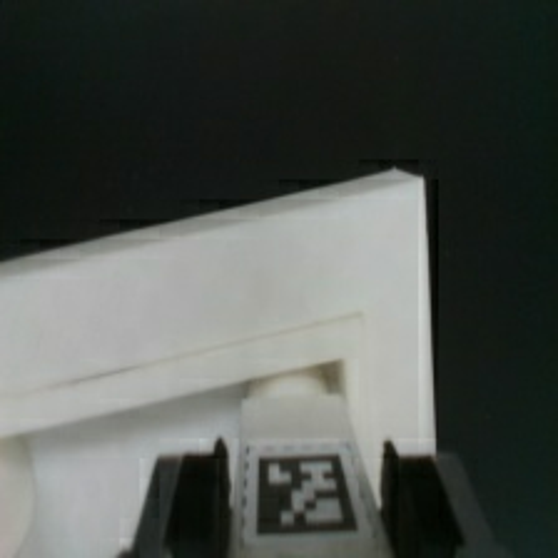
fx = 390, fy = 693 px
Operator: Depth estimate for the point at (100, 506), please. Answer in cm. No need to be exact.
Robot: About 15 cm.
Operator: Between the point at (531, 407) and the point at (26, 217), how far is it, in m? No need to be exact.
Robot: About 0.19 m, straight-line.
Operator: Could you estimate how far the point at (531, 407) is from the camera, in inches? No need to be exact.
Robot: That's 6 in.
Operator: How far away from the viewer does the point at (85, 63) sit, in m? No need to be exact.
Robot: About 0.14 m from the camera.
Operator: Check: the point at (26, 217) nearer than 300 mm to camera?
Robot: Yep.
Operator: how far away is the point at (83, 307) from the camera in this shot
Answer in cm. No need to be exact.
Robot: Looks like 12 cm.
